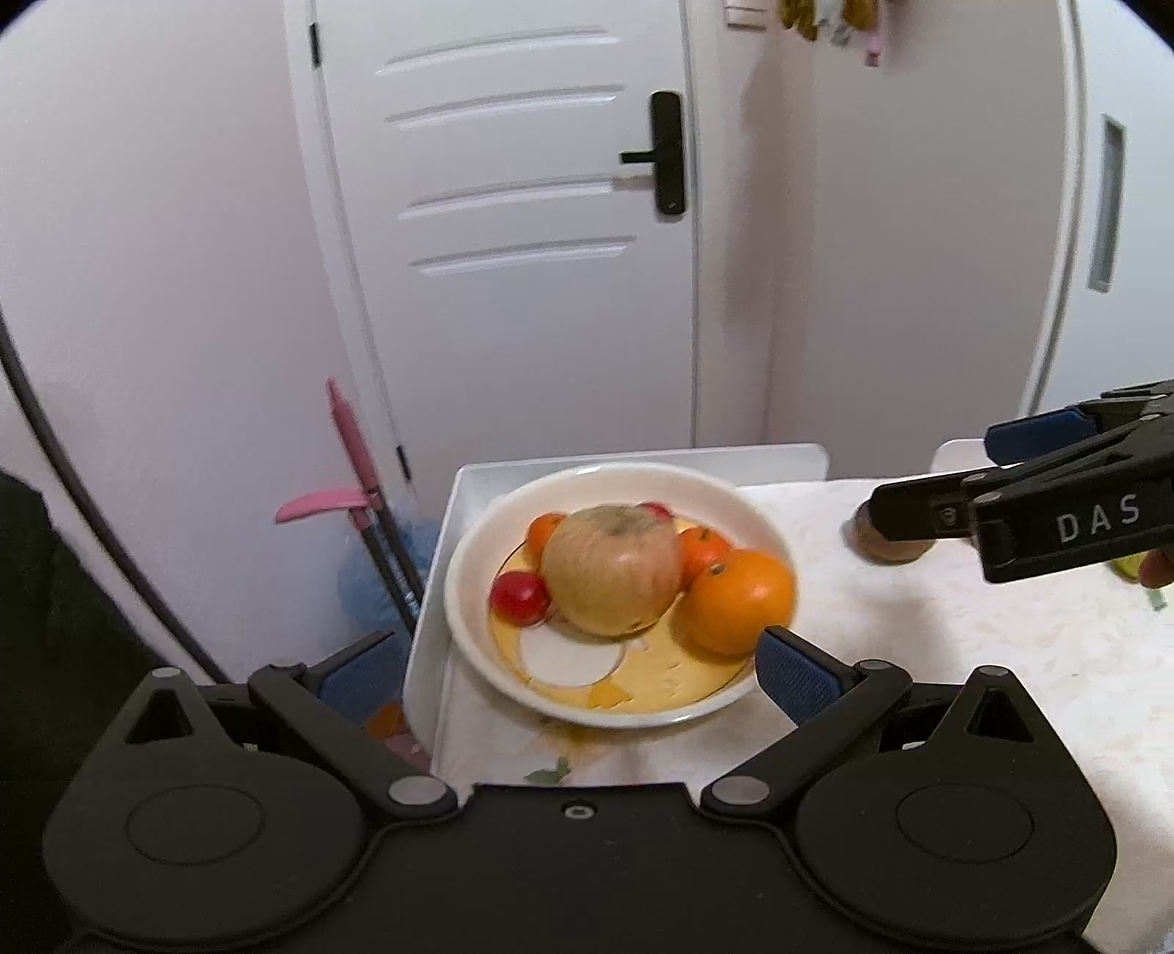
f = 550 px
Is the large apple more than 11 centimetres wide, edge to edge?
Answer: no
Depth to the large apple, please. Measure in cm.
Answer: roughly 26.0 centimetres
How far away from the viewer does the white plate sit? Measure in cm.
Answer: roughly 29.5 centimetres
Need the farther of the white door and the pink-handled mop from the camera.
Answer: the white door
